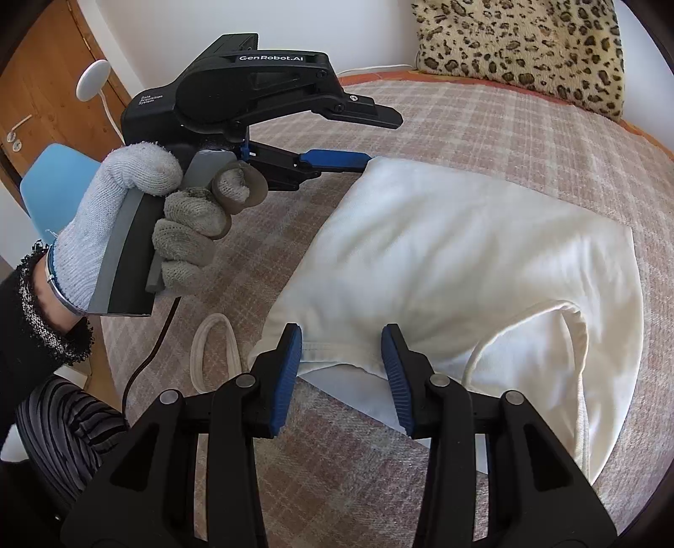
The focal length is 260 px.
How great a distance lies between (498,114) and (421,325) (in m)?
0.262

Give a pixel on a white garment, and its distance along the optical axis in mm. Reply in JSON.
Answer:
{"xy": [464, 261], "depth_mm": 116}

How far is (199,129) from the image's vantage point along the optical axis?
0.116m

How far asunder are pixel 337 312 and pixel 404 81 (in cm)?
39.0

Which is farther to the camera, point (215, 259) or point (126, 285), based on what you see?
point (215, 259)

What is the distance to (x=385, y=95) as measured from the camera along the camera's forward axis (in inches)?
11.98

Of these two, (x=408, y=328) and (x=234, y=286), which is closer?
(x=408, y=328)

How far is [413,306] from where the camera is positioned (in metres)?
0.116

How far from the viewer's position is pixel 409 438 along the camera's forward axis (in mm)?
96

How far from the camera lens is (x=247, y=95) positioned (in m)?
0.109

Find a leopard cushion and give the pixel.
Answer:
(522,47)

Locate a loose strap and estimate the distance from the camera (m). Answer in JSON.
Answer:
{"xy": [197, 354], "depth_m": 0.156}

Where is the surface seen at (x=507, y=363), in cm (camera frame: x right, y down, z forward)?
(7.1, 4.0, 8.6)

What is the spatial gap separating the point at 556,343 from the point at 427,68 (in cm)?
44.8

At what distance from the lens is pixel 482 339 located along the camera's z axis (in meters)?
0.090

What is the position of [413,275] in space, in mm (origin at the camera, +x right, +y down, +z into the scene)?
(36, 4, 123)

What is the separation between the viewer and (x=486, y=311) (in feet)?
0.323

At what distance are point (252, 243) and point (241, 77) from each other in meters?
0.130

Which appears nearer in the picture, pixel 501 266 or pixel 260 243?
pixel 501 266

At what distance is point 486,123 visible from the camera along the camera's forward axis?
0.677ft

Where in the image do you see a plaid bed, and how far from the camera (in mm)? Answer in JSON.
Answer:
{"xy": [485, 122], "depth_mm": 208}
